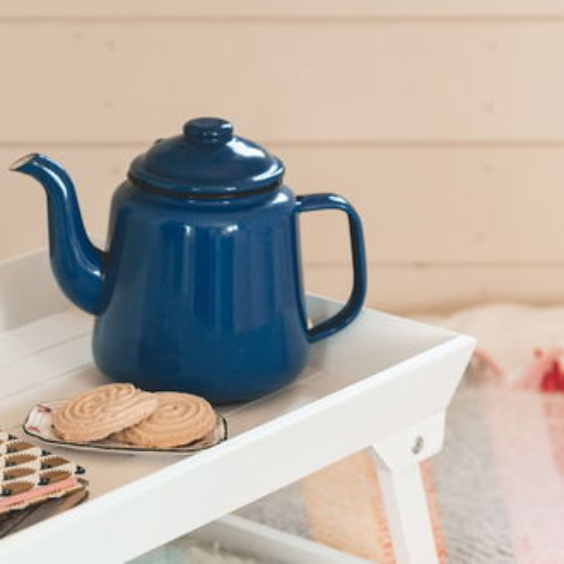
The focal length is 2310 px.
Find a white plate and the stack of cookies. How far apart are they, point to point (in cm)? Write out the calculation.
White plate: pixel (106, 445), depth ≈ 145.4 cm
Stack of cookies: pixel (134, 417), depth ≈ 145.4 cm
Gap in the image plane ≈ 2.4 cm
Depth gap = 145.4 - 145.4 = 0.0 cm
Distance = √(gap in the image plane² + depth gap²) = √(2.4² + 0.0²) = 2.4 cm
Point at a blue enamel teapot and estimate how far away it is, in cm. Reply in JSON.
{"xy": [195, 265], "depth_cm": 151.3}
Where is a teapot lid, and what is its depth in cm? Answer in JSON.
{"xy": [207, 161], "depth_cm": 151.7}
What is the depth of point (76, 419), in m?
1.465
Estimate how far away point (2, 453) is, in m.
1.419
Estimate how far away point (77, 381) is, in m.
1.591
